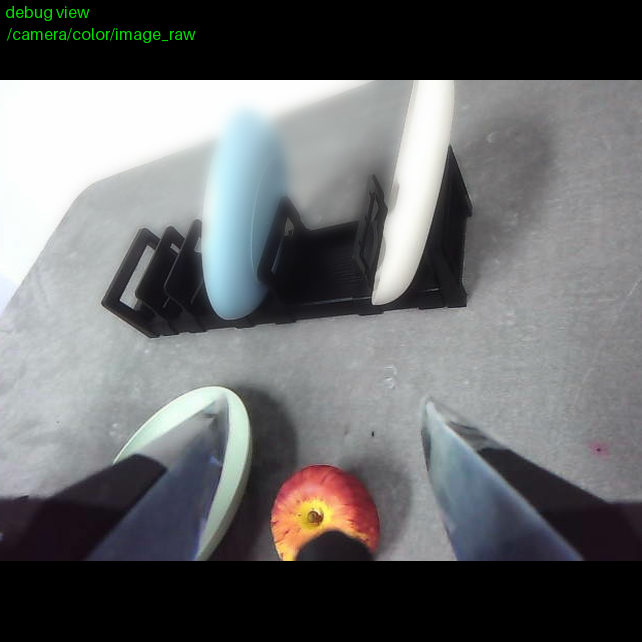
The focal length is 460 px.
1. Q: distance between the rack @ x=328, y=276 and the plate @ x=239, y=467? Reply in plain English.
I'd say 212 millimeters.
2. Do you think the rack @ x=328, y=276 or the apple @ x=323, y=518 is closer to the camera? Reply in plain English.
The apple is closer.
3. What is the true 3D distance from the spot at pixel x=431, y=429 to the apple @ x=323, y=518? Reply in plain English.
Straight line: 216 millimeters.
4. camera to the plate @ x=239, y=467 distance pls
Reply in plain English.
406 millimeters, roughly.
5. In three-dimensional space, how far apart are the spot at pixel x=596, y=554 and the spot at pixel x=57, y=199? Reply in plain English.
I'd say 1172 millimeters.
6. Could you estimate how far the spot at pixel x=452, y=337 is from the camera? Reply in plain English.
It's about 392 millimeters away.
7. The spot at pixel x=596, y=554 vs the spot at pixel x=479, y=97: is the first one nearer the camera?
yes
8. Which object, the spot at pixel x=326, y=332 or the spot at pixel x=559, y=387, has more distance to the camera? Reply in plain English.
It would be the spot at pixel x=326, y=332.
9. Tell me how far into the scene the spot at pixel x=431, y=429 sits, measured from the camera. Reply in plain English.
119 millimeters from the camera.
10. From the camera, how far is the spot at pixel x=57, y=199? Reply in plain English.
Approximately 1020 millimeters.
